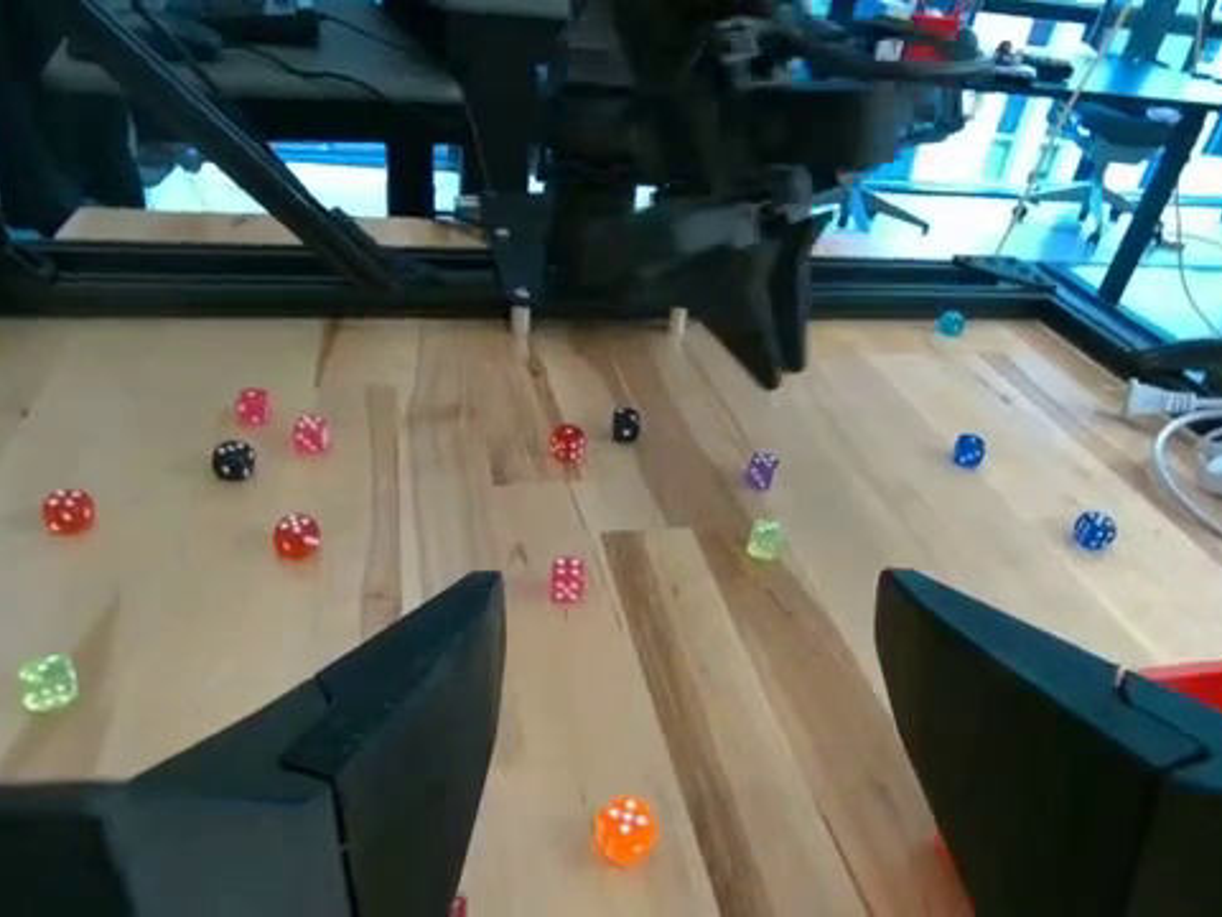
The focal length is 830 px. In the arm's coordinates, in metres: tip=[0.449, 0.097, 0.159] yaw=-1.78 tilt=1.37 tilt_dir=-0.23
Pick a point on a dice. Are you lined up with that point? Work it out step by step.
Dice: pixel (296, 538)
Spot straight below the gripper: below the picture
Gap right in the picture ≈ -0.136 m
Gap up in the picture ≈ 0.184 m
Picture right, in the arm's axes = (cos(yaw), sin(yaw)) = (cos(-1.78), sin(-1.78)) = (-0.208, -0.978)
Picture up, in the arm's axes = (-sin(yaw), cos(yaw)) = (0.978, -0.208)
Move = gap right × picture right + gap up × picture up = -0.136 × (-0.208, -0.978) + 0.184 × (0.978, -0.208) = (0.208, 0.095) m
Goal = tip + move = (0.449, 0.097) + (0.208, 0.095) = (0.657, 0.192) m
Length of the move = √(0.208² + 0.095²) = 0.229 m
Lined up (within 0.02 m)? 0.229 ≥ 0.02, so no
